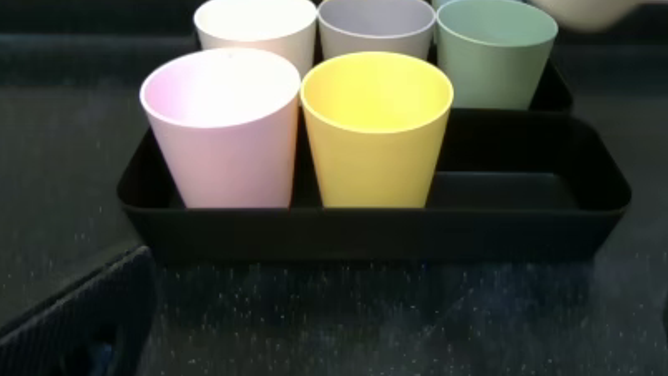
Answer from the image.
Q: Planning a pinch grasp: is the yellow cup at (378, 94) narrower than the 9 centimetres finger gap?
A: Yes.
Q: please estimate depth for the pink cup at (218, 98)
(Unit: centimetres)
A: 28.6 centimetres.
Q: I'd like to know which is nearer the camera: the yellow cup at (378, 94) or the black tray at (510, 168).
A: The yellow cup.
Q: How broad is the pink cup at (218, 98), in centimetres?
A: 6.4 centimetres.
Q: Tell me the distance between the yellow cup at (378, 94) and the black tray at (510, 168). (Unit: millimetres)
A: 105 millimetres.
